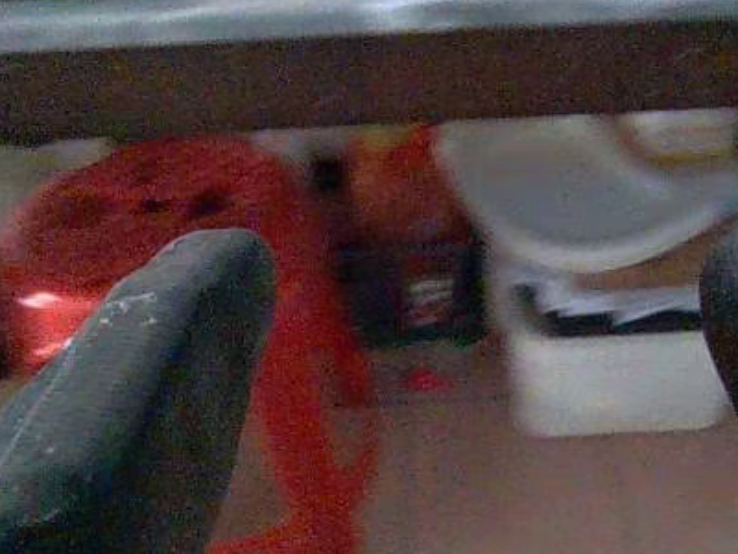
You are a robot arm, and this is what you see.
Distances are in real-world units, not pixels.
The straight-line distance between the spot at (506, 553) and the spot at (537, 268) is 0.345 m.
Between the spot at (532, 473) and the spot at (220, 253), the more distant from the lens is the spot at (532, 473).
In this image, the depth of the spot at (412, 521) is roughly 0.954 m.
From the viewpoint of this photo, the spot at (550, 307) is 0.914 m away.
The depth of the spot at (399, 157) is 1.005 m.
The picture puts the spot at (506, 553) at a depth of 0.908 m.
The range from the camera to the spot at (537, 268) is 0.930 m.
